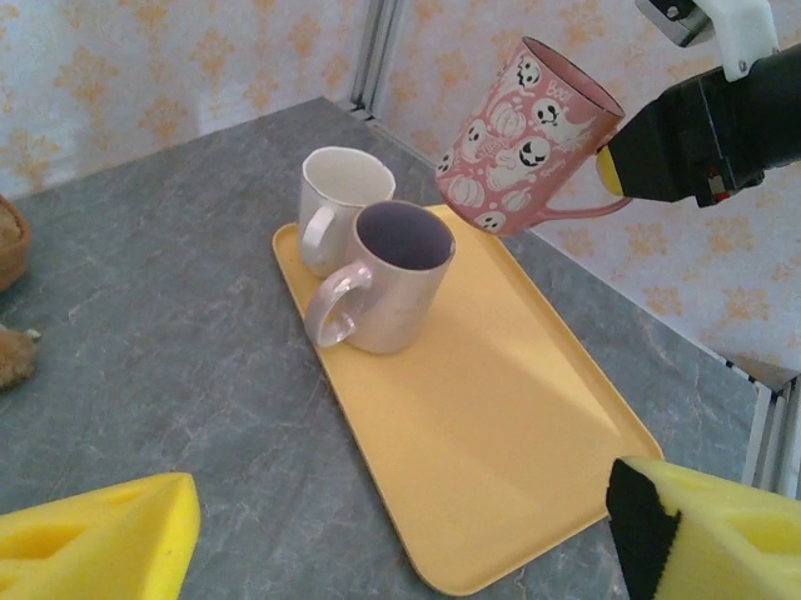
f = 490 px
Which would survive longer if the image were gradually cropped from the left: the pink ceramic mug at (546, 118) or the cream mug at (371, 305)? the pink ceramic mug
If the camera swivels sideways, in which direction, left or right, does the pink ceramic mug at (546, 118) get centred before it is lost? right
